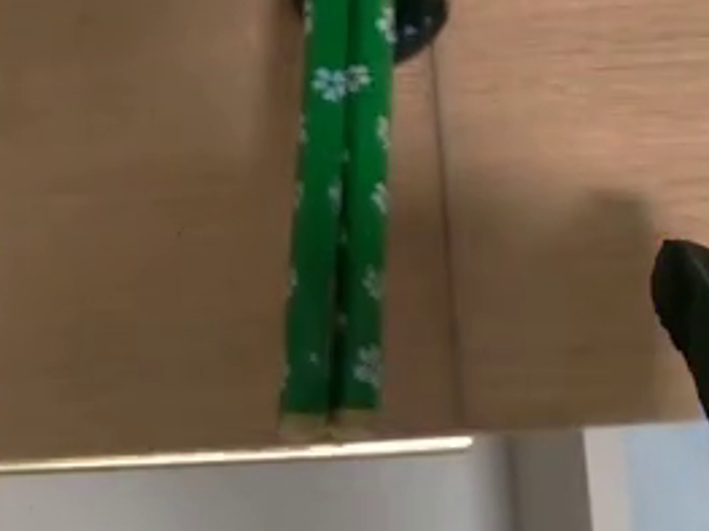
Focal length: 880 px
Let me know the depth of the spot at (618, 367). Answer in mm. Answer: That's 161 mm.
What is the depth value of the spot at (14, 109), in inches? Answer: Around 6.3 in.
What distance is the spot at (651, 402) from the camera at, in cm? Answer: About 15.9 cm from the camera.
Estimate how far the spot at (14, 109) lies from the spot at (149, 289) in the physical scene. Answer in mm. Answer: 43 mm
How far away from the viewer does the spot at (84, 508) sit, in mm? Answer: Close to 524 mm.
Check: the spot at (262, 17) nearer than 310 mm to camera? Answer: Yep
